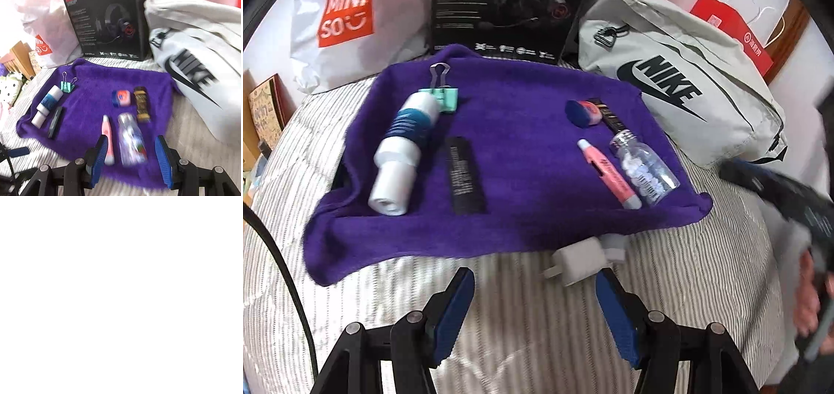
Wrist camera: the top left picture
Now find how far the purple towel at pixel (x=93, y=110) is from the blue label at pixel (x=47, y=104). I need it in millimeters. 122 millimetres
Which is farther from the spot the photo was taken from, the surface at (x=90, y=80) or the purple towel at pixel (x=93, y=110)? The surface at (x=90, y=80)
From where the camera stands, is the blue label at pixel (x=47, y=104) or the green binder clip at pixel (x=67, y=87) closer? The blue label
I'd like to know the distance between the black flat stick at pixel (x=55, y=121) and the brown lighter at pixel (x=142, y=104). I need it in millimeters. 192 millimetres
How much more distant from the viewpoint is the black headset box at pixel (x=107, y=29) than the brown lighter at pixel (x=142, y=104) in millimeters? 59 millimetres
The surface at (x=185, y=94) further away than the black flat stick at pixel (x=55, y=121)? Nope
